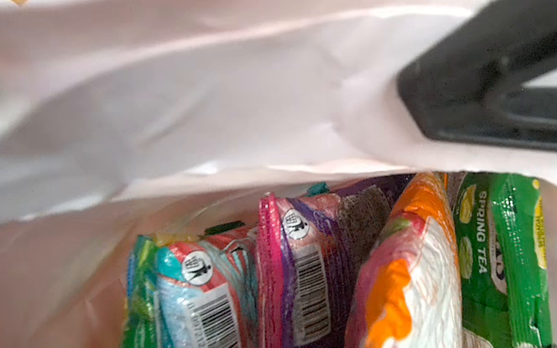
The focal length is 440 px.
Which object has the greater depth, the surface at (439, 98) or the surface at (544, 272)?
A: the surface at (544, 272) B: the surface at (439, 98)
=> A
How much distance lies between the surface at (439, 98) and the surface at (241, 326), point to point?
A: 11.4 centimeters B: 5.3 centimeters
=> A
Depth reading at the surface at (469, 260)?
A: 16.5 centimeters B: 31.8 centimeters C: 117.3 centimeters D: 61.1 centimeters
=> A
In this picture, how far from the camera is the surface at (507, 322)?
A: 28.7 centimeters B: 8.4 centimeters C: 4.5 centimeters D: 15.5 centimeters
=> D
